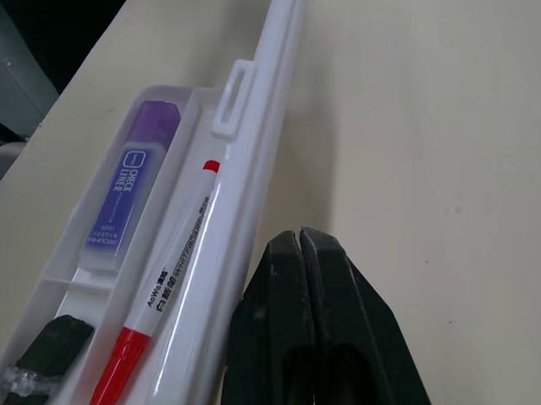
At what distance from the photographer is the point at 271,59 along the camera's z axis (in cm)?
9.4

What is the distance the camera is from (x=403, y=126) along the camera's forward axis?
208mm

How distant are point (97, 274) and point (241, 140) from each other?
0.127m

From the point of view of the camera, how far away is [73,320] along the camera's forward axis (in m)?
0.155

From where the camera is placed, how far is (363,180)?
0.624 feet

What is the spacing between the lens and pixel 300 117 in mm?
216

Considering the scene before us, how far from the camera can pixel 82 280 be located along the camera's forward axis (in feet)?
0.552

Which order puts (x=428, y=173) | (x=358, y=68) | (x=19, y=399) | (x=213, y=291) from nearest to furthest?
(x=213, y=291)
(x=19, y=399)
(x=428, y=173)
(x=358, y=68)

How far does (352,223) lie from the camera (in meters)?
0.178

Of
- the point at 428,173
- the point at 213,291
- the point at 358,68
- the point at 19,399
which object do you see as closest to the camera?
the point at 213,291

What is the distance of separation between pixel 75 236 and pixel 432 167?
19.7 centimetres

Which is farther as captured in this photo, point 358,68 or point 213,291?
point 358,68

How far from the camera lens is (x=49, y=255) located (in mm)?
179

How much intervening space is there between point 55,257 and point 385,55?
0.242 meters

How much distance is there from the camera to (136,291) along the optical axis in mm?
167

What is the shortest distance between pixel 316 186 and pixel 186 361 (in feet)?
0.440

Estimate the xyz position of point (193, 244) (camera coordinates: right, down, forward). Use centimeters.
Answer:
(-4.0, 2.2, 17.6)

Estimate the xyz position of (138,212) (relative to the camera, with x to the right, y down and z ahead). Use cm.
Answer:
(-7.0, 0.6, 18.2)

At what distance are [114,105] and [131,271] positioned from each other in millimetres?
126

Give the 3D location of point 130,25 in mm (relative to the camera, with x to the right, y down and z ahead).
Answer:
(-116, -147, 281)

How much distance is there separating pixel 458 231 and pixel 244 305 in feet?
0.474

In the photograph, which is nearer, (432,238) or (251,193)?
(251,193)
